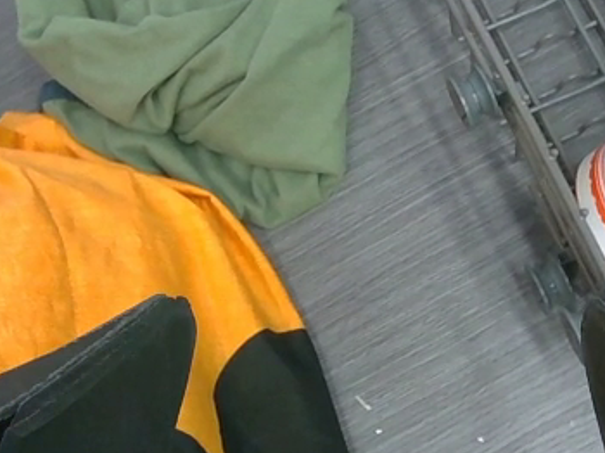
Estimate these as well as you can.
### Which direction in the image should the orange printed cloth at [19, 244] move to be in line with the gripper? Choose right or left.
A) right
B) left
A)

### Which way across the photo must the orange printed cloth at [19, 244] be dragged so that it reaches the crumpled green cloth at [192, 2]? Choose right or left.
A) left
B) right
B)

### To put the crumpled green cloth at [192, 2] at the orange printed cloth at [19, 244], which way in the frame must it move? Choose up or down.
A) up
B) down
B)

